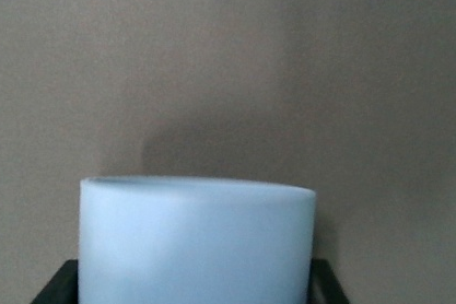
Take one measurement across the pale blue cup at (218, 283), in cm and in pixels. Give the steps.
True span ≈ 6.8 cm
Edges: (79, 283), (306, 283)
Apparent span = 306 - 79 = 227 px
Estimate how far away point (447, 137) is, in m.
0.183
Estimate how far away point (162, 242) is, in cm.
10.8
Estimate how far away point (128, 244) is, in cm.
11.2
